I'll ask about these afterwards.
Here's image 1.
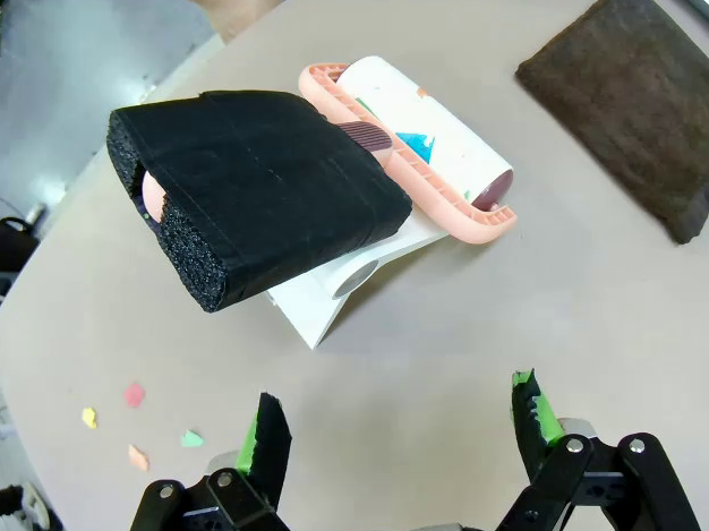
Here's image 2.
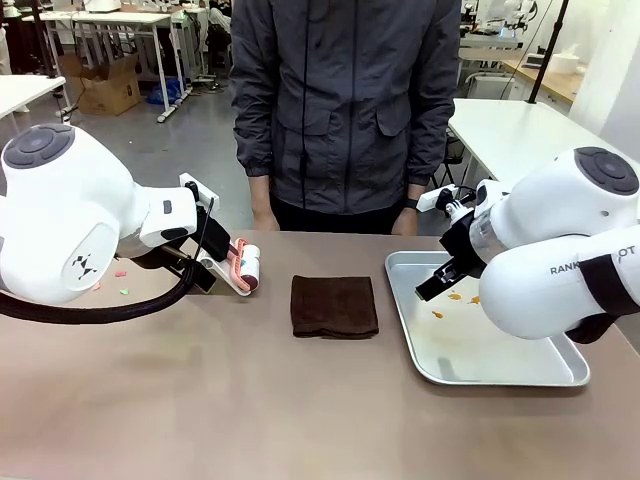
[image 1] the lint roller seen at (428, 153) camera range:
184 millimetres.
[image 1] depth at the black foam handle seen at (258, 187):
117 millimetres.
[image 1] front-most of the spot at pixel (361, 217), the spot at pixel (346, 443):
The spot at pixel (361, 217).
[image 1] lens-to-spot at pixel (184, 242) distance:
101 millimetres.
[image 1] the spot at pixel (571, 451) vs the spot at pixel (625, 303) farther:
The spot at pixel (625, 303).
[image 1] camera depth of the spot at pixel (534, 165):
237 millimetres.
